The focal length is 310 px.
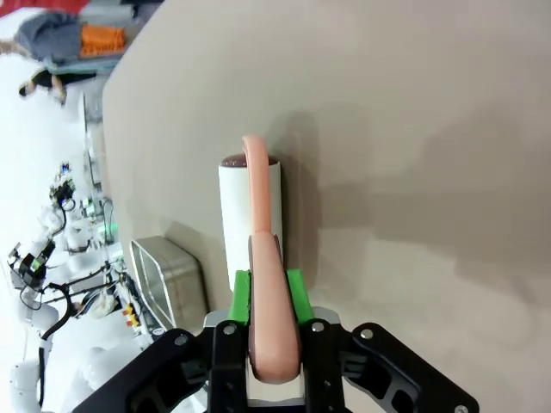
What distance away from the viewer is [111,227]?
7.178 ft

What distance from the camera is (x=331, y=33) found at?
0.17 meters

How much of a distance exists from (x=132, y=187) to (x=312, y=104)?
55.8 centimetres

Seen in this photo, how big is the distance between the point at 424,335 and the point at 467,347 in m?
0.03

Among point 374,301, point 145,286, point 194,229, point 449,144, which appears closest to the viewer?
point 449,144

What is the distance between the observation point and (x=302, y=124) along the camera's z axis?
211 mm

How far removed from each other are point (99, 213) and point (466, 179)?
151.50 inches

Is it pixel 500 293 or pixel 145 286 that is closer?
pixel 500 293

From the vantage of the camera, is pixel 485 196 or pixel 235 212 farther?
pixel 235 212

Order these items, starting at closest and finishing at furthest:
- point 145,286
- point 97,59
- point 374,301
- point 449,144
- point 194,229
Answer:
point 449,144, point 374,301, point 194,229, point 145,286, point 97,59

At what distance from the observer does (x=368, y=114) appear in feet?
0.55

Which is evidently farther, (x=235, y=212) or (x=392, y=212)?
(x=235, y=212)

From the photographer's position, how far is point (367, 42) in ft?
0.51

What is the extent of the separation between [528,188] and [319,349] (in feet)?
0.38

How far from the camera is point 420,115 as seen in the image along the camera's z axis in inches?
5.68

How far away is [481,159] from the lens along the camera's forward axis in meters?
0.12

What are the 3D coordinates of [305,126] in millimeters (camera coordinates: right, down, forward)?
(20, -58, 209)

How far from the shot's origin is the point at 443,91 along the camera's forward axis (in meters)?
0.13

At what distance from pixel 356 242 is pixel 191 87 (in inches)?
10.08

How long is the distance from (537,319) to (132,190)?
71.0 centimetres

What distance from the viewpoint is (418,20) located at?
0.420ft

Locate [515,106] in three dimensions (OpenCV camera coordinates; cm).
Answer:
(10.6, -4.7, 10.4)

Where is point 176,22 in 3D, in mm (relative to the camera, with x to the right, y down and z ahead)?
(-128, -242, 334)
